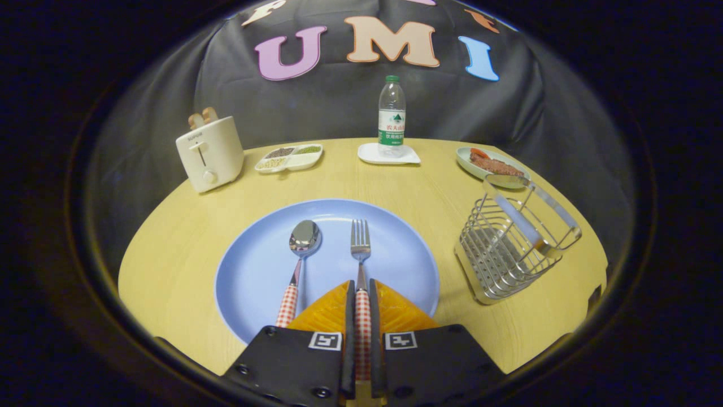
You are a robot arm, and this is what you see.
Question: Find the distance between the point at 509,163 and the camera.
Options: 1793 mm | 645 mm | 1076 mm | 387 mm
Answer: 387 mm

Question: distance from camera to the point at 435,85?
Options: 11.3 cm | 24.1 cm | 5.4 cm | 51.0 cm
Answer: 51.0 cm

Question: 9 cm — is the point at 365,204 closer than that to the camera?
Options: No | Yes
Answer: No

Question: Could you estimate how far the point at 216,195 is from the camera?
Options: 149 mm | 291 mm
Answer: 291 mm

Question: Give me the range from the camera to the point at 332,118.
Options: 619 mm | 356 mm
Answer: 619 mm

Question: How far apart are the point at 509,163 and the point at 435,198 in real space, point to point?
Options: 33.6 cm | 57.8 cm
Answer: 33.6 cm

